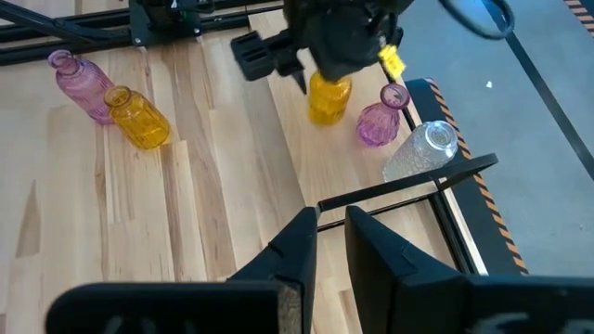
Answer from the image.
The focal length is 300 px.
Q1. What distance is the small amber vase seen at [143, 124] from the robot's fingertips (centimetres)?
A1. ~42.6 centimetres.

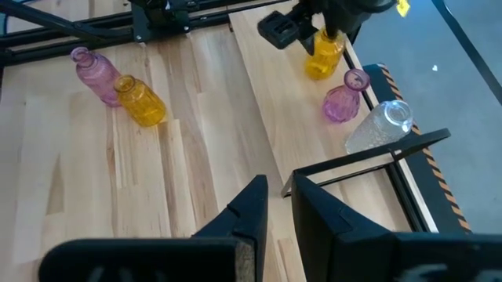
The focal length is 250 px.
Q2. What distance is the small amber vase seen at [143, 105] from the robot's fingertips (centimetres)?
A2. ~41.4 centimetres.

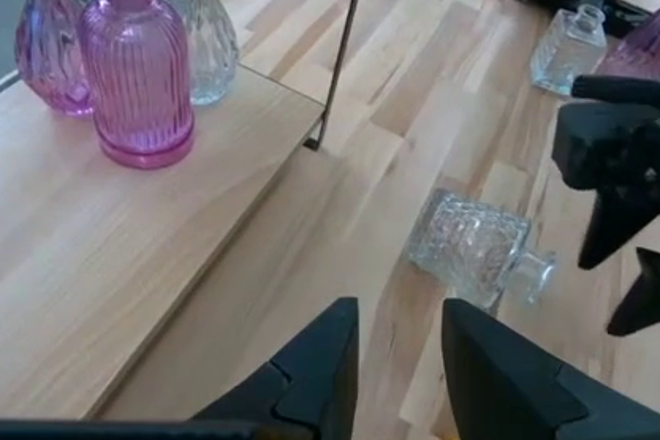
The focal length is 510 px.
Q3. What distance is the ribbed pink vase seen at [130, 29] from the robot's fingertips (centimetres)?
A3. ~25.7 centimetres.

